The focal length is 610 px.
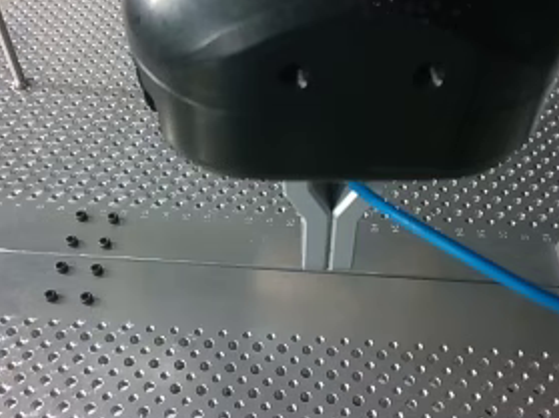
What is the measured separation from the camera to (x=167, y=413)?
0.454 m

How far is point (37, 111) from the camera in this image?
68.1cm

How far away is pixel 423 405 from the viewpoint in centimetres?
45.8

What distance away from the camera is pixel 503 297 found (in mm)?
526

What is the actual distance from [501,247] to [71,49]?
55.4cm

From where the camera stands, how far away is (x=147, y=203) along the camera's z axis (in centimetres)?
59.2

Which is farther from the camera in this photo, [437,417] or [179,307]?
[179,307]

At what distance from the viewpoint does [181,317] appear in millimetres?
507

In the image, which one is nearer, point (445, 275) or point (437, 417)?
point (437, 417)

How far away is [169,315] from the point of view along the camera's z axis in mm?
509

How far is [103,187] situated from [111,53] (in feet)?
0.752

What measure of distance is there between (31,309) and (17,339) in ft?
0.095

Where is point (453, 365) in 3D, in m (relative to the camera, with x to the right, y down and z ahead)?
(0.139, 0.124, 0.481)

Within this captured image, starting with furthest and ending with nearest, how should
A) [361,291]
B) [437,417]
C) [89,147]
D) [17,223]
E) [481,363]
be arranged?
1. [89,147]
2. [17,223]
3. [361,291]
4. [481,363]
5. [437,417]

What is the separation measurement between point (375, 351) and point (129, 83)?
0.430 meters

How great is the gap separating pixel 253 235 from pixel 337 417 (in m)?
0.188

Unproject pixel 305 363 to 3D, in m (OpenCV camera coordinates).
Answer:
(0.021, 0.123, 0.480)

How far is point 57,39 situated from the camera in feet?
2.537

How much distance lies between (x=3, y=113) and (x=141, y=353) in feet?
1.150

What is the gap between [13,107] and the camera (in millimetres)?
684

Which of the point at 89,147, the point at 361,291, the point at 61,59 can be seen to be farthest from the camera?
the point at 61,59

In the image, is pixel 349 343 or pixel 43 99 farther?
pixel 43 99

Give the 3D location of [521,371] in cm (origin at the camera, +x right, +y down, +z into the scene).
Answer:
(19.2, 12.9, 47.9)
